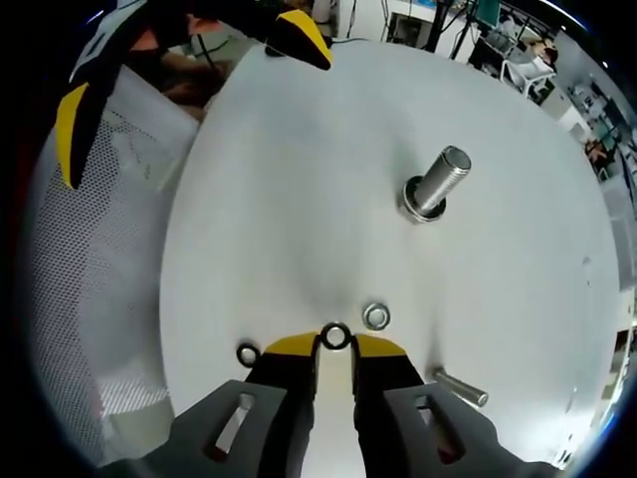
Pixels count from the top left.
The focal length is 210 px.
Q: How far is the spot at (471, 310) from me, looking through this camera?
A: 13 cm
Q: Find the distance between the spot at (418, 291) and the camera.
A: 14 cm
Q: The spot at (209, 383) or the spot at (234, 149): which one is farther away from the camera?
A: The spot at (234, 149)
Q: closer one? the spot at (341, 144) / the spot at (308, 324)
A: The spot at (308, 324)
